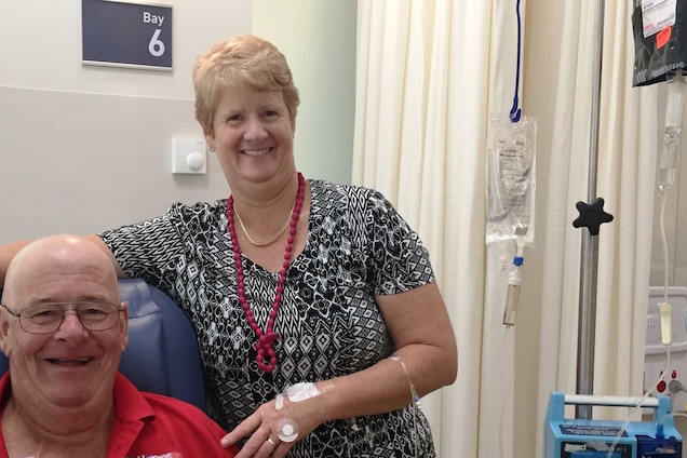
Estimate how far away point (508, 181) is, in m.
1.656
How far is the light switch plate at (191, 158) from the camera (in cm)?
203.1
